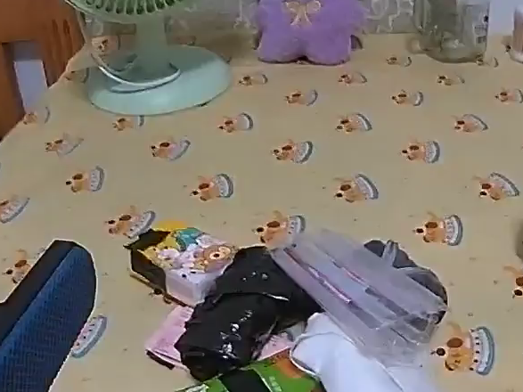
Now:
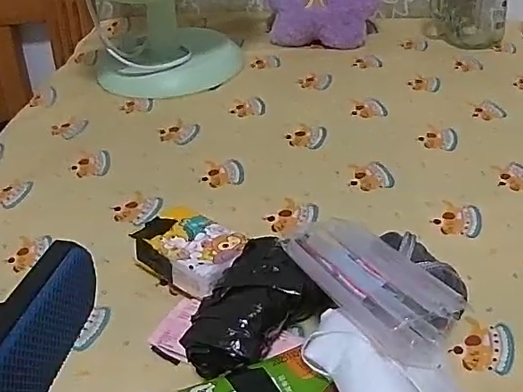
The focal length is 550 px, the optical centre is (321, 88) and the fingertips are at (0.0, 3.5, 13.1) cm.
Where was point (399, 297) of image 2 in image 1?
[381, 300]
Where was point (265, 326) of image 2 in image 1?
[255, 330]
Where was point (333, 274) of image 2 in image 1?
[319, 280]
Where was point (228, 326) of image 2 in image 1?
[220, 330]
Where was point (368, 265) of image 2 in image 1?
[352, 272]
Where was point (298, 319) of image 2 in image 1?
[286, 324]
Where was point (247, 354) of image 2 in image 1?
[239, 356]
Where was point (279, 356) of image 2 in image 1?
[269, 358]
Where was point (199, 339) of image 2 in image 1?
[193, 344]
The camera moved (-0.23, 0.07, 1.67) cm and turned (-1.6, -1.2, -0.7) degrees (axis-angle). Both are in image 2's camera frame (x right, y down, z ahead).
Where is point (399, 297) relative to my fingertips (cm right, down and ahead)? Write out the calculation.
Same point in image 1: (381, 300)
Lens distortion: too large to triangulate
Depth by eye ≈ 23.5 cm
Right of the camera ≈ 3.5 cm
Down from the camera ≈ 9.4 cm
From the fingertips = (right, down, depth) − fingertips = (3.5, 9.4, 23.5) − (0.0, 3.5, 13.1) = (3.5, 5.9, 10.4) cm
Between the fingers? no
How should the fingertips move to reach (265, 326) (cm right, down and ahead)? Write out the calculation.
Same point in image 1: (255, 330)
Lens distortion: too large to triangulate
Depth by eye ≈ 25.4 cm
Right of the camera ≈ -2.8 cm
Down from the camera ≈ 11.8 cm
From the fingertips = (right, down, depth) − fingertips = (-2.8, 11.8, 25.4) − (0.0, 3.5, 13.1) = (-2.8, 8.3, 12.3) cm
Between the fingers? no
